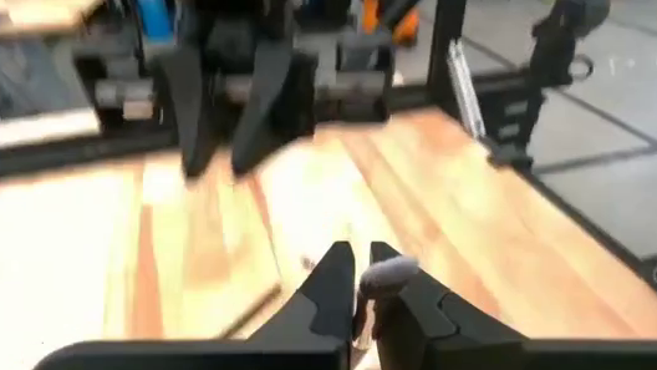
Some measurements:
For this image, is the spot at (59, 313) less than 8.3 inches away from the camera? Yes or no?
No

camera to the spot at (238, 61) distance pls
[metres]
0.235 metres

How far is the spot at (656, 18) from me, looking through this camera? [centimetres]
392.0 centimetres

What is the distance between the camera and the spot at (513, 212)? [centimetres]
47.6 centimetres

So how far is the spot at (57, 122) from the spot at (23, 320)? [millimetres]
395 millimetres

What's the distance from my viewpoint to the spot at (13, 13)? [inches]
60.4 inches

